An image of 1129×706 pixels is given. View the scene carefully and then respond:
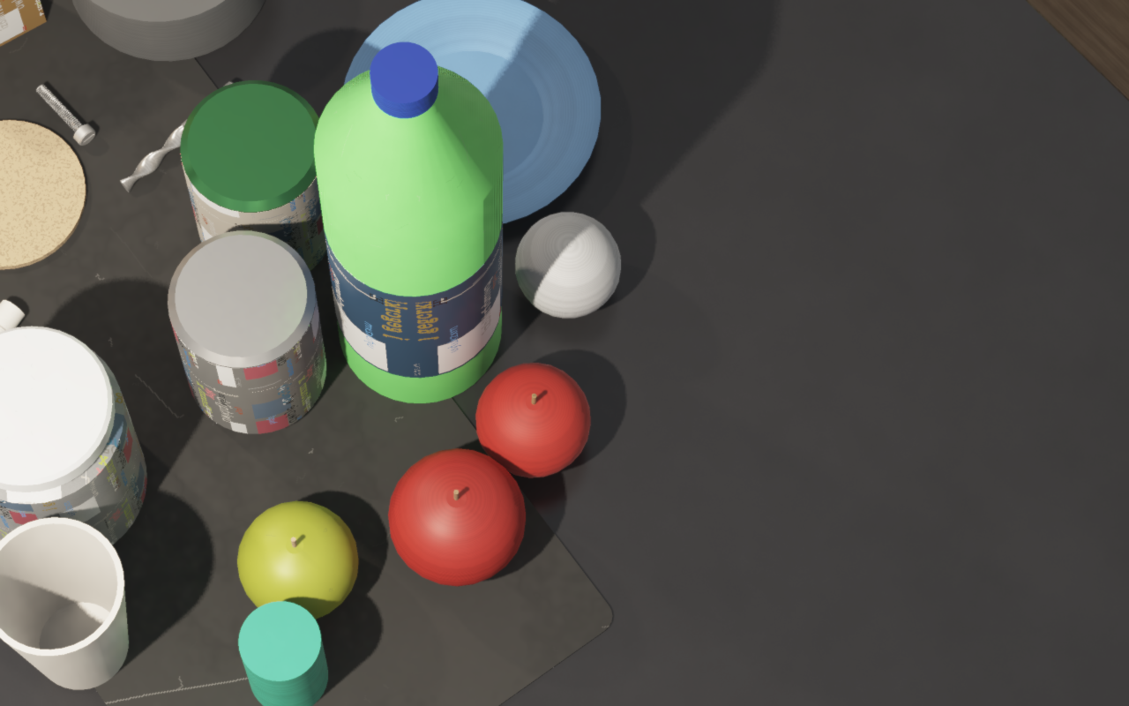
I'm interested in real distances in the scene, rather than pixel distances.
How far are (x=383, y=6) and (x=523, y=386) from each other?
0.266 m

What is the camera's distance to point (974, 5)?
5.409ft

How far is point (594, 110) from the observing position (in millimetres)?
1604

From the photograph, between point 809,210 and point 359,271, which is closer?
point 359,271

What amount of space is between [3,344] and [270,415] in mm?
157

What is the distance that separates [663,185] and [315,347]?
232 mm

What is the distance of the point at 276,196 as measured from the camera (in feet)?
4.843

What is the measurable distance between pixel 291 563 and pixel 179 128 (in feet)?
0.907

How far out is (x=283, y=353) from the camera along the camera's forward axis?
1.450 meters

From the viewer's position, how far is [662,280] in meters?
1.585

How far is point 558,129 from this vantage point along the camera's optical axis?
160.5 centimetres

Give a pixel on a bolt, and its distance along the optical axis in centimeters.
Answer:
(56, 104), 160.3 centimeters

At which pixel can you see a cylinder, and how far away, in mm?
[283, 655], 1435 mm

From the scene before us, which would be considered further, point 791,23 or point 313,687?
point 791,23

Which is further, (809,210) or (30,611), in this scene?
(809,210)

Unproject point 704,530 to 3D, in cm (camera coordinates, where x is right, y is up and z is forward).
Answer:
(7.4, -9.4, 153.6)

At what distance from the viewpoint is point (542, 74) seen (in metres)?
1.619

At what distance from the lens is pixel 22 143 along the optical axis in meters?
1.599

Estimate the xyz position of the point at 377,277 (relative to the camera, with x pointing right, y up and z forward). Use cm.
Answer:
(-8.9, 3.6, 139.5)
